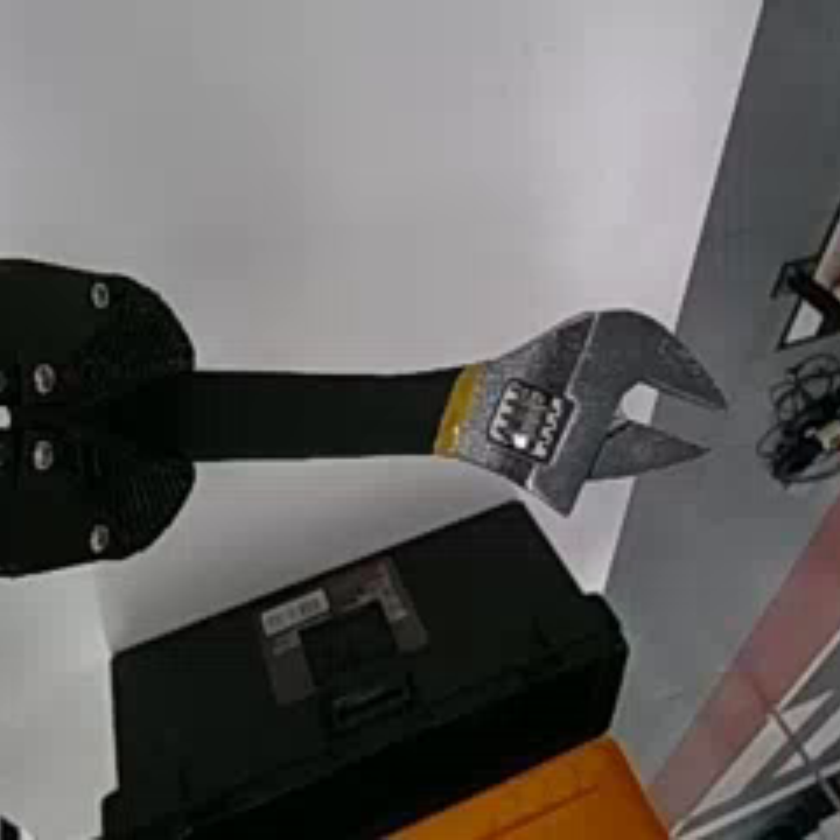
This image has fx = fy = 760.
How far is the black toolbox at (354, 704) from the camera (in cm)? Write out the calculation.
True size ≈ 34.3 cm
Opposite edges: (108, 799), (607, 607)
Apparent size = √((607 − 108)² + (799 − 607)²) = 535 px
Distance = focal length × true size ÷ apparent size = 760 × 34.3 ÷ 535 = 48.7 cm
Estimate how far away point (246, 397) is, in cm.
18.9
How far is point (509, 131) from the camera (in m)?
0.380
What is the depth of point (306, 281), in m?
0.396
